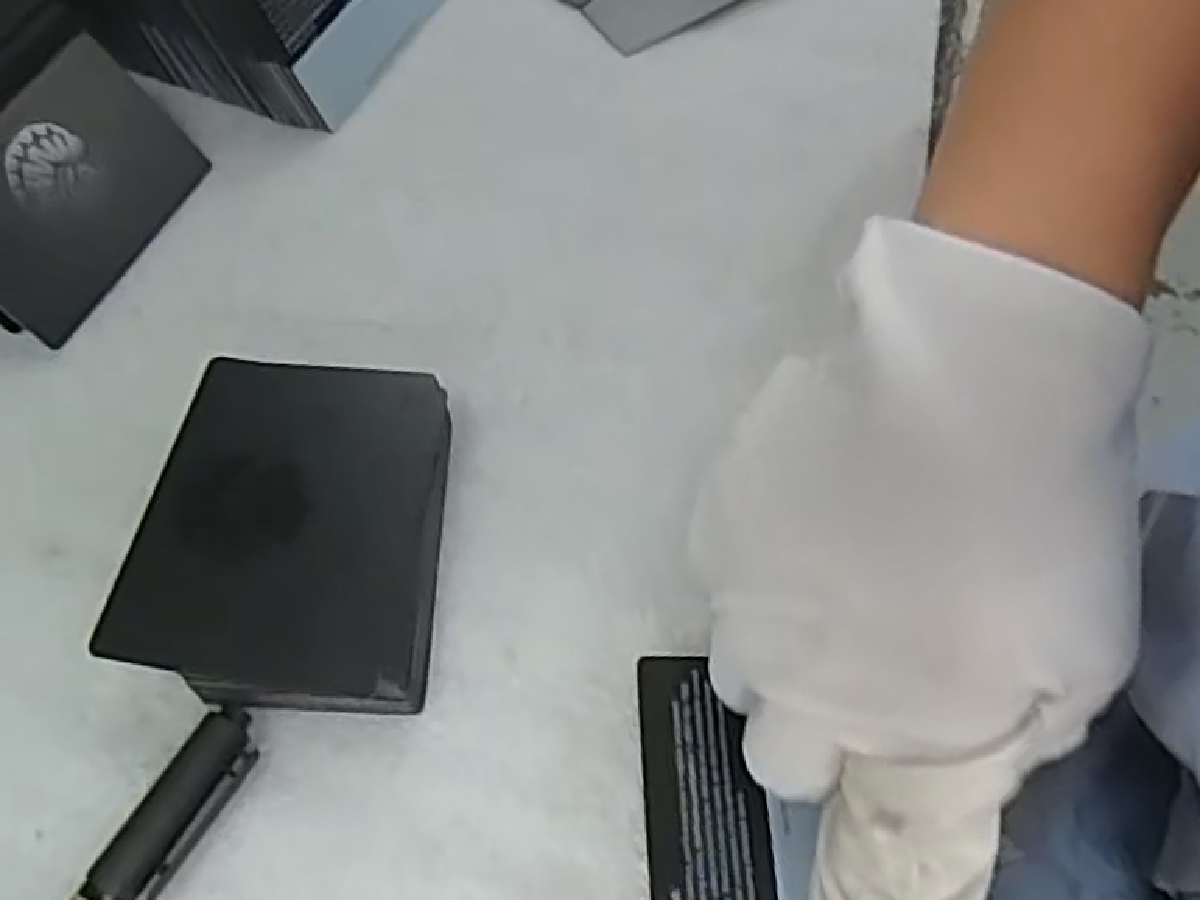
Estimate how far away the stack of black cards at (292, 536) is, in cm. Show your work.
Endpoints: (89, 638), (432, 638)
Real size ≈ 8.6 cm
Size in the image = 432 − 89 = 343 px
Focal length ≈ 1060 px
Distance from the camera = focal length × real size ÷ size in the image = 1060 × 8.6 ÷ 343 = 26.6 cm
